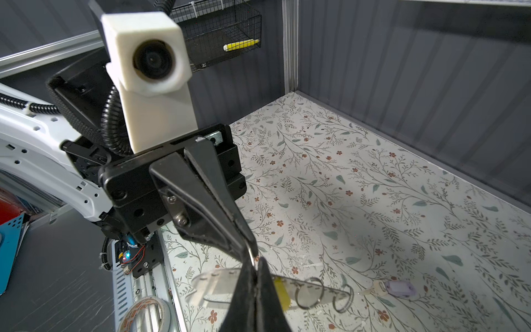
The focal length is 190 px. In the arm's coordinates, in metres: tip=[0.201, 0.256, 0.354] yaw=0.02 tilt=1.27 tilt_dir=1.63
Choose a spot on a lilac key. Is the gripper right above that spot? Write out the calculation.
Lilac key: pixel (399, 289)
Going straight down, the gripper lands: below the picture
Gap right in the picture ≈ 0.223 m
Gap up in the picture ≈ 0.067 m
Picture right, in the arm's axes = (cos(yaw), sin(yaw)) = (cos(0.02), sin(0.02)) = (1.000, 0.020)
Picture up, in the arm's axes = (-sin(yaw), cos(yaw)) = (-0.020, 1.000)
Move = gap right · picture right + gap up · picture up = 0.223 · (1.000, 0.020) + 0.067 · (-0.020, 1.000) = (0.222, 0.071) m
Target = tip + move = (0.201, 0.256) + (0.222, 0.071) = (0.423, 0.327) m
Distance to move = √(0.222² + 0.071²) = 0.233 m
Lined up (within 0.02 m)? 0.233 ≥ 0.02, so no
